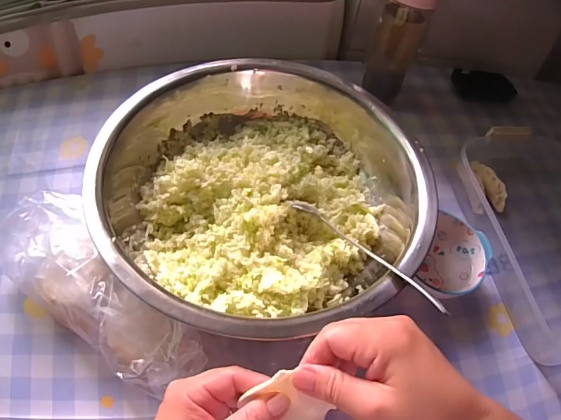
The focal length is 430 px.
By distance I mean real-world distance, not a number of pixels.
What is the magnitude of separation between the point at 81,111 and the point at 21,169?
0.364 ft

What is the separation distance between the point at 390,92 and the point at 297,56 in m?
0.144

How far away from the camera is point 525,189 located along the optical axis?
49.9 centimetres

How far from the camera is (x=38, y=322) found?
337 mm

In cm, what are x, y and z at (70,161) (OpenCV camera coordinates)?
(-23.6, -5.8, 44.5)

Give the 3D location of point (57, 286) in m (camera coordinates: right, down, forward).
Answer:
(-0.182, 0.059, 0.314)

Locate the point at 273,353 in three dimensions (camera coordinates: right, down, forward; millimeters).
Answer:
(-6, 118, 342)

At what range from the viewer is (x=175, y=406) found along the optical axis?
0.814ft

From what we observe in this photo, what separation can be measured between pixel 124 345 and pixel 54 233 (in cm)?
11.9

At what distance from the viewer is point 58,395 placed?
0.303 metres

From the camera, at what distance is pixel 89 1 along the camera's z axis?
0.473 metres

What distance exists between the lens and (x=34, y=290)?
1.067 feet

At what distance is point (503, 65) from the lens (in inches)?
24.44

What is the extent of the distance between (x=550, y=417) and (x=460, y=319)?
14.7 cm

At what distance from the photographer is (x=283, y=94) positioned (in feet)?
1.545

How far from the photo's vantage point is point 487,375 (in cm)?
35.3
